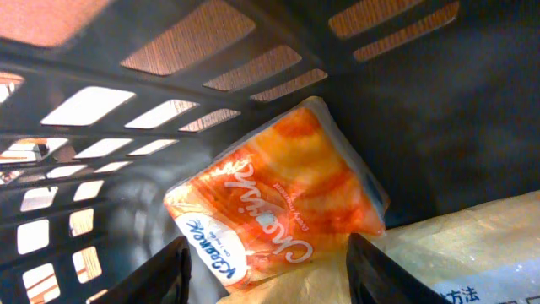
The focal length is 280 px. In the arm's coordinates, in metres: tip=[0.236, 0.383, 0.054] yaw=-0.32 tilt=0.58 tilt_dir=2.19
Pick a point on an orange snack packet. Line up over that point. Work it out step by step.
Orange snack packet: pixel (287, 203)
Where the gripper would land: (271, 246)
Offset right in the image ≈ 0.006 m
Offset up in the image ≈ 0.017 m
Image right, in the arm's axes = (cos(yaw), sin(yaw)) = (cos(-0.32), sin(-0.32)) = (0.949, -0.315)
Image up, in the arm's axes = (-sin(yaw), cos(yaw)) = (0.315, 0.949)
Move = offset right * image right + offset up * image up = 0.006 * (0.949, -0.315) + 0.017 * (0.315, 0.949) = (0.011, 0.014) m
New position = tip + move = (0.236, 0.383) + (0.011, 0.014) = (0.247, 0.397) m
Distance to move = sqrt(0.011^2 + 0.014^2) = 0.018 m
Lined up before moving (within 0.02 m)? 0.018 < 0.02, so yes
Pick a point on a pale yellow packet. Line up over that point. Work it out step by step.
Pale yellow packet: pixel (472, 245)
Where the gripper would land: (271, 246)
Offset right in the image ≈ 0.059 m
Offset up in the image ≈ 0.013 m
Image right, in the arm's axes = (cos(yaw), sin(yaw)) = (cos(-0.32), sin(-0.32)) = (0.949, -0.315)
Image up, in the arm's axes = (-sin(yaw), cos(yaw)) = (0.315, 0.949)
Move = offset right * image right + offset up * image up = 0.059 * (0.949, -0.315) + 0.013 * (0.315, 0.949) = (0.060, -0.006) m
New position = tip + move = (0.236, 0.383) + (0.060, -0.006) = (0.296, 0.377) m
Distance to move = sqrt(0.060^2 + (-0.006)^2) = 0.060 m
Lined up before moving (within 0.02 m)? 0.060 >= 0.02, so no
